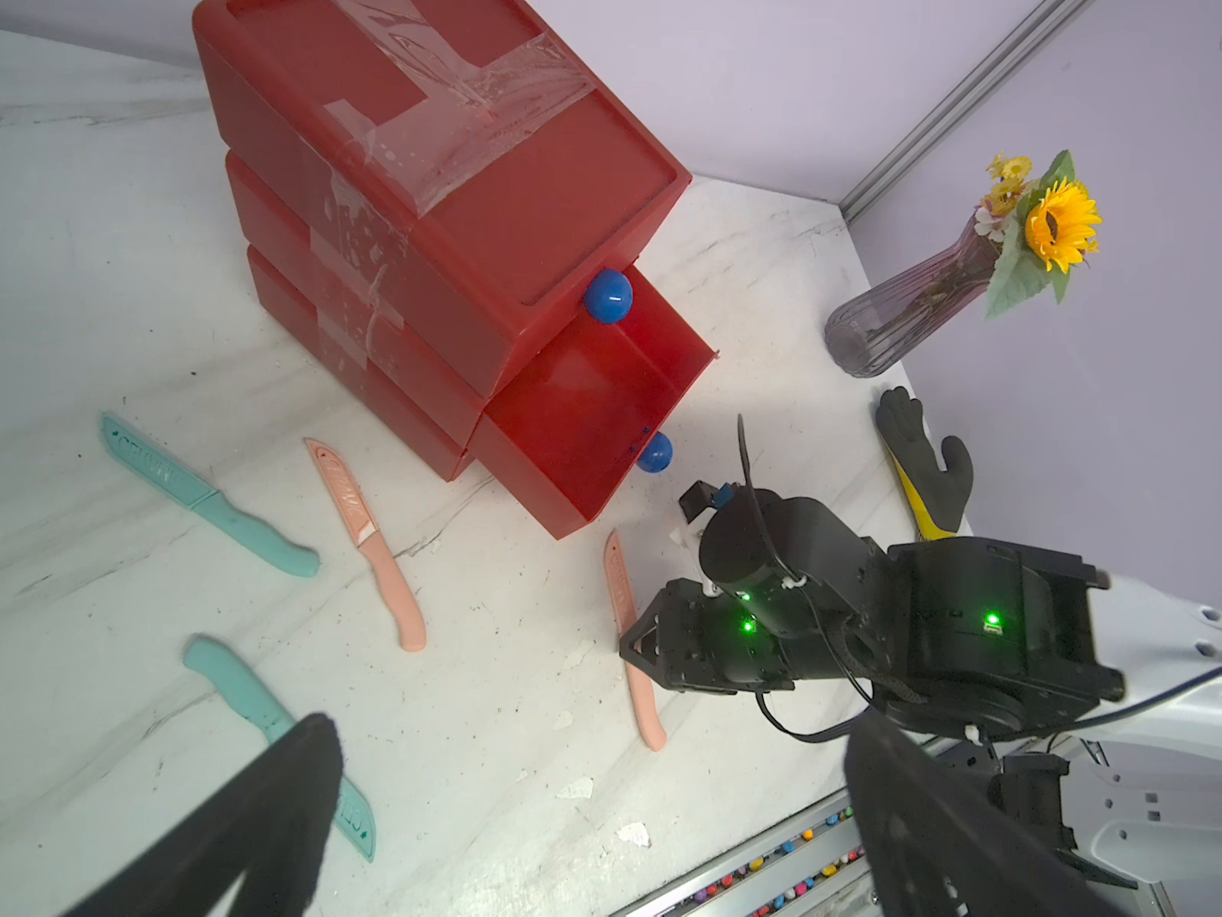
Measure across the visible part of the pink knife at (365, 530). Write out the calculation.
Actual size: about 16.3 cm
Opposite edges: (325, 445), (421, 649)
Apparent size = sqrt((421 - 325)^2 + (649 - 445)^2) = 225 px
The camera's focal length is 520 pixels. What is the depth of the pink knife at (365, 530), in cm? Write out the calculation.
Distance from the camera = focal length * actual size / apparent size = 520 * 16.3 / 225 = 37.7 cm
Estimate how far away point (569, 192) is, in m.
0.288
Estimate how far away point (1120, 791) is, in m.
0.376
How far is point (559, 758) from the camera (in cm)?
39.3
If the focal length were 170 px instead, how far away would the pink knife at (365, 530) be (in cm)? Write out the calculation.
Distance from the camera = focal length * actual size / apparent size = 170 * 16.3 / 225 = 12.3 cm
